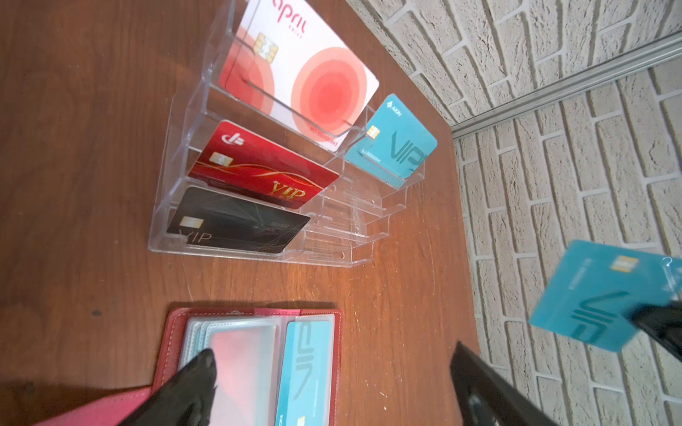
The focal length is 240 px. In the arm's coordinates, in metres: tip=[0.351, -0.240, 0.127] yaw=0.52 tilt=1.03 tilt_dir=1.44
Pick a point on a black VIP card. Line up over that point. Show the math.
Black VIP card: pixel (221, 220)
Spot straight below the gripper: (226, 334)
Offset right in the image ≈ -0.020 m
Offset up in the image ≈ 0.066 m
Image right, in the arm's axes = (cos(yaw), sin(yaw)) = (cos(0.52), sin(0.52)) = (0.868, 0.497)
Image up, in the arm's axes = (-sin(yaw), cos(yaw)) = (-0.497, 0.868)
Move = offset right * image right + offset up * image up = -0.020 * (0.868, 0.497) + 0.066 * (-0.497, 0.868) = (-0.050, 0.047) m
New position = tip + move = (0.351, -0.240) + (-0.050, 0.047) = (0.301, -0.193) m
Length of the move = sqrt((-0.050)^2 + 0.047^2) = 0.069 m
Already lined up (within 0.02 m)? 0.069 >= 0.02, so no
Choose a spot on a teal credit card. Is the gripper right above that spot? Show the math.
Teal credit card: pixel (396, 145)
Spot straight below the gripper: (226, 334)
Offset right in the image ≈ 0.098 m
Offset up in the image ≈ 0.143 m
Image right, in the arm's axes = (cos(yaw), sin(yaw)) = (cos(0.52), sin(0.52)) = (0.868, 0.497)
Image up, in the arm's axes = (-sin(yaw), cos(yaw)) = (-0.497, 0.868)
Move = offset right * image right + offset up * image up = 0.098 * (0.868, 0.497) + 0.143 * (-0.497, 0.868) = (0.014, 0.173) m
New position = tip + move = (0.351, -0.240) + (0.014, 0.173) = (0.365, -0.067) m
Length of the move = sqrt(0.014^2 + 0.173^2) = 0.174 m
Lined up (within 0.02 m)? 0.174 >= 0.02, so no
